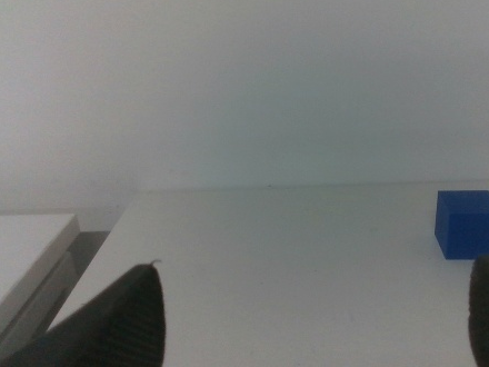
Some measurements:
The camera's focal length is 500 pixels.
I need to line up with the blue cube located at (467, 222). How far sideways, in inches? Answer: Roughly 6 in right for the blue cube located at (467, 222).
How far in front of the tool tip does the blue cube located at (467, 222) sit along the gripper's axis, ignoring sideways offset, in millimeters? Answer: 313 mm from the fingertips.
